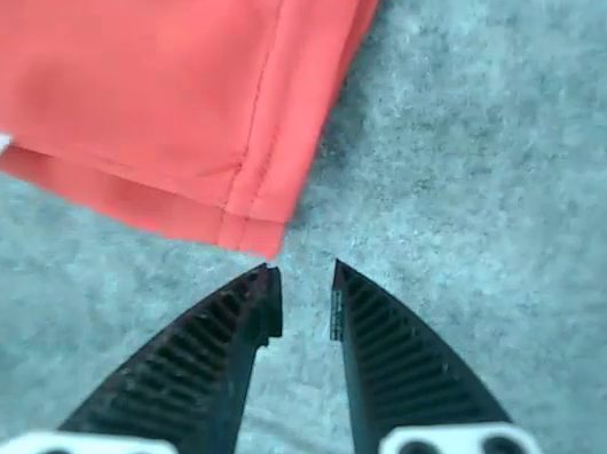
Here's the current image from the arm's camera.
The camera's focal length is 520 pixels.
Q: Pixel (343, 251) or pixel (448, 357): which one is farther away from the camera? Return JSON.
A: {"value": "pixel (343, 251)"}
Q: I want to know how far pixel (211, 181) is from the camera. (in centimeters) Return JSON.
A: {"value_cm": 13.9}
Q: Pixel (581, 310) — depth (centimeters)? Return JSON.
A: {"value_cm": 15.5}
